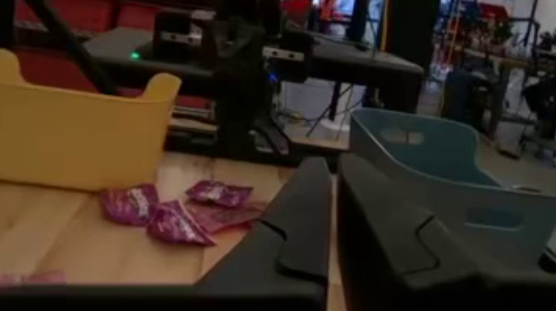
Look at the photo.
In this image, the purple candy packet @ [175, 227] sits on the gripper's left.
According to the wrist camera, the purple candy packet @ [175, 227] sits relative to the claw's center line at 0.248 m down.
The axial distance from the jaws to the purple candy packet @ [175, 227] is 0.330 m.
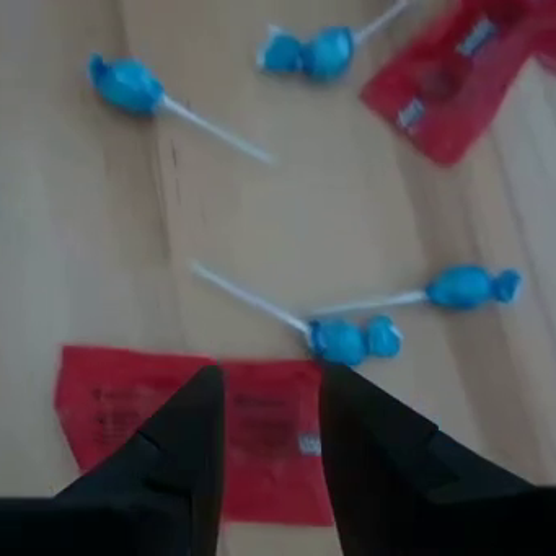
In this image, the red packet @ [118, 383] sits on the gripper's left.
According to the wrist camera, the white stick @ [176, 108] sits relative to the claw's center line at 0.051 m up.
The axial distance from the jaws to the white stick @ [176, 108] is 0.148 m.
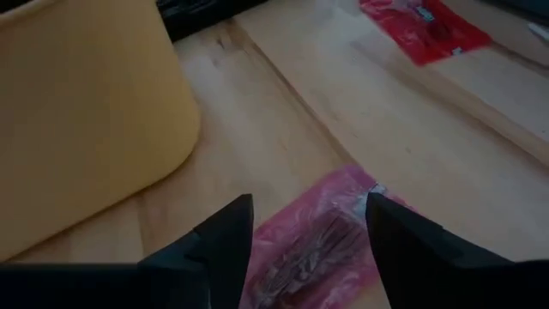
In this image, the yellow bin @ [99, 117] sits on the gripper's left.
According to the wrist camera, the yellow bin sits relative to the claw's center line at 0.027 m up.
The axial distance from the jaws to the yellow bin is 0.033 m.
